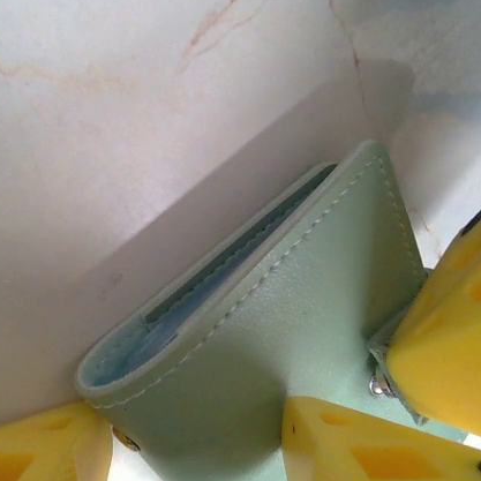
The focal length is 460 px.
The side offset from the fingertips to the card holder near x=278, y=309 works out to 1.6 cm to the right.
